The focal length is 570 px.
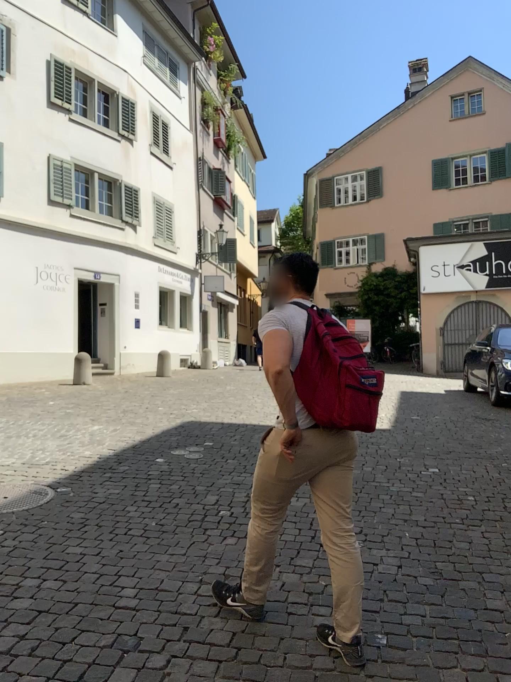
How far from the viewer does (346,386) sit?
2.29 meters

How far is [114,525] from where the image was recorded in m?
3.85

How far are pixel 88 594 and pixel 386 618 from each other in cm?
150

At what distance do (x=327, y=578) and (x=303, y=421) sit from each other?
1.28 metres

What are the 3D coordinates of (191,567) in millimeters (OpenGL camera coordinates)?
(-369, -1295, -3223)

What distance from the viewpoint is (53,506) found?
421 centimetres

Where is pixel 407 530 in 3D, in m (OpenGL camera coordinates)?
(1.00, -1.26, -3.75)

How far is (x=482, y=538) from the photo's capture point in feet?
11.8

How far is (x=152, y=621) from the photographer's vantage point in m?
2.67

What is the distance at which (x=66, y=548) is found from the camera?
3479mm

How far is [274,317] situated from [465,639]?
1.65 meters

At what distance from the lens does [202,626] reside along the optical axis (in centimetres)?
262

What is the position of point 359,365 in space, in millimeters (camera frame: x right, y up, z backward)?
(426, -108, -2355)

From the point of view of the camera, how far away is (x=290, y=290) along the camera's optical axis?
2.47 m

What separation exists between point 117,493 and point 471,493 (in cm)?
280

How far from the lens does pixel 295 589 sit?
298cm
